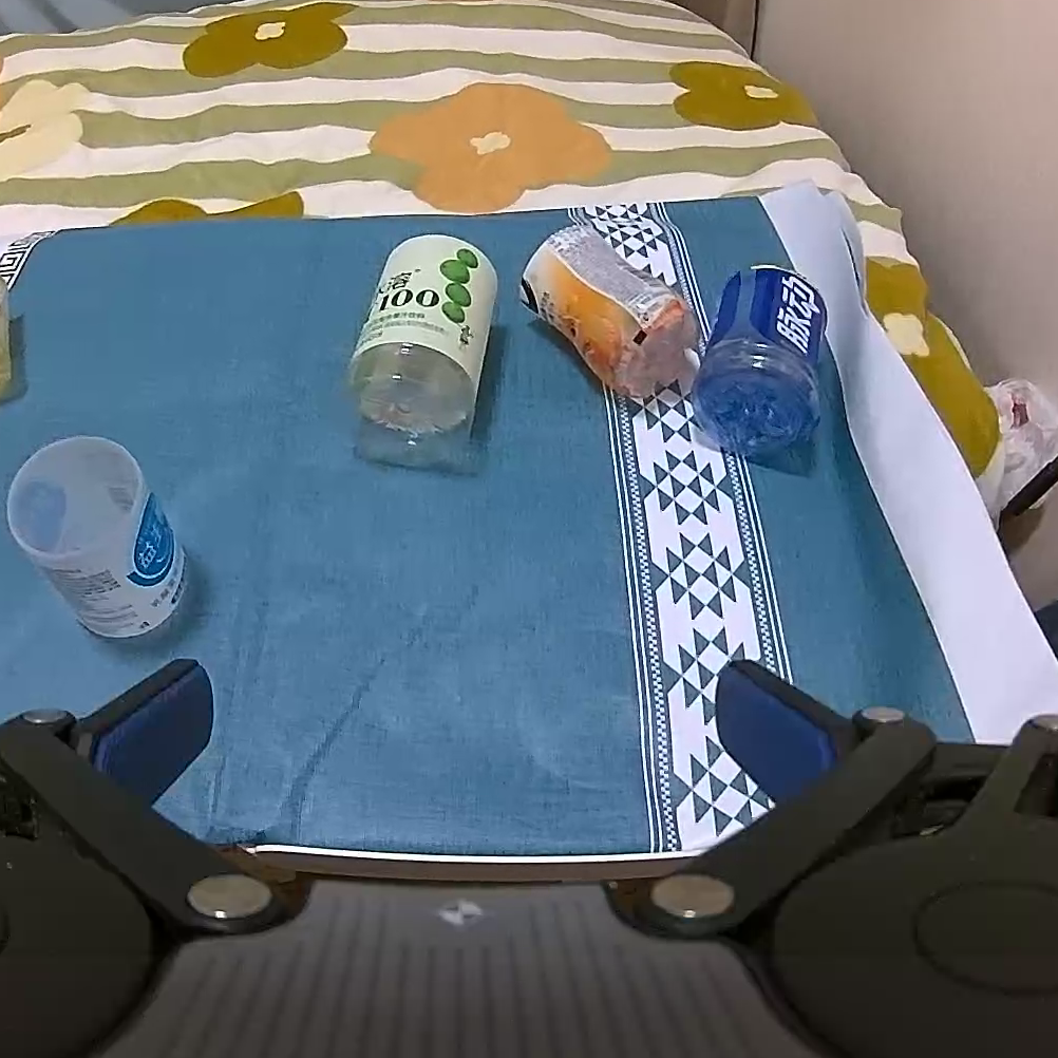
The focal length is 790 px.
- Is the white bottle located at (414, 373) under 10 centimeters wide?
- Yes.
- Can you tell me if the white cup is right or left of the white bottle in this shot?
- Left.
